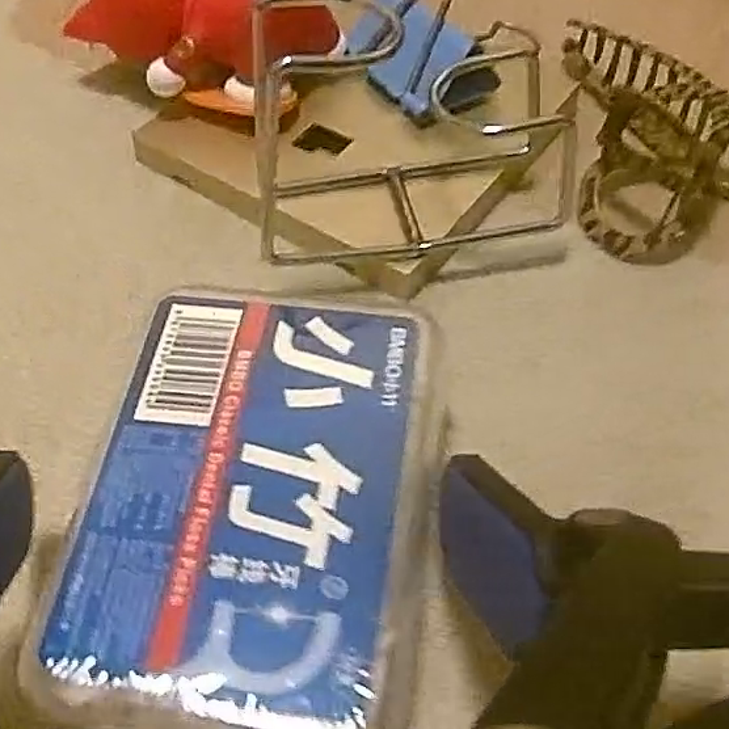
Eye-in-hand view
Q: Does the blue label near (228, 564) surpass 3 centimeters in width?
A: Yep
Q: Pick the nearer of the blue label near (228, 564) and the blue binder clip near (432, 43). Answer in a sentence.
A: Between the blue label near (228, 564) and the blue binder clip near (432, 43), the lens is nearest to the blue label.
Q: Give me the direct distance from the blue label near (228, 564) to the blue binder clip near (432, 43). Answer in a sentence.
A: The Euclidean distance from the blue label near (228, 564) to the blue binder clip near (432, 43) measures 15.3 centimeters.
